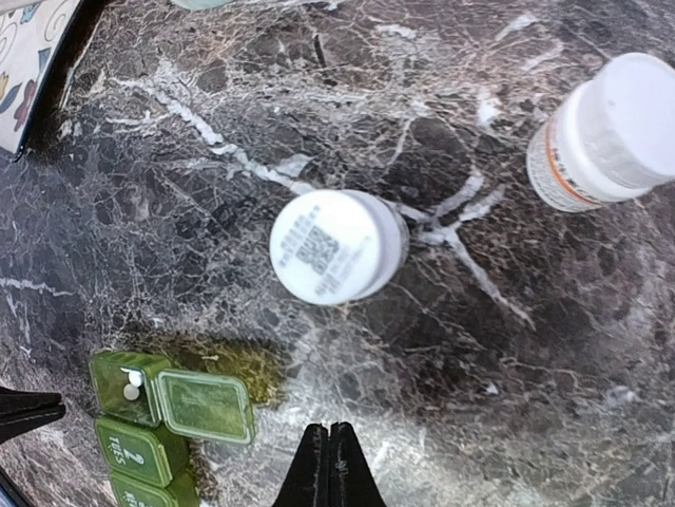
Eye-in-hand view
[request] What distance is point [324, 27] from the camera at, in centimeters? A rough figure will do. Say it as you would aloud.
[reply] thirteen centimetres
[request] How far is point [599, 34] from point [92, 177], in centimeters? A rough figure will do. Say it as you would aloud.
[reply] twenty-five centimetres
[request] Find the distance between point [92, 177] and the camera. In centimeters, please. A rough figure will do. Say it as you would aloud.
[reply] sixteen centimetres
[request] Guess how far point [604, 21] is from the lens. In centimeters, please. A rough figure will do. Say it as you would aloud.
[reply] ten centimetres
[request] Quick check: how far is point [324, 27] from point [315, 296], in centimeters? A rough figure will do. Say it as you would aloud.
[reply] eleven centimetres
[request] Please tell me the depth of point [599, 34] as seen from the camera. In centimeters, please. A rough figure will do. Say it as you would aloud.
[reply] ten centimetres
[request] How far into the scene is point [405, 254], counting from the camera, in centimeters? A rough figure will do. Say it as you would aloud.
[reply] eleven centimetres
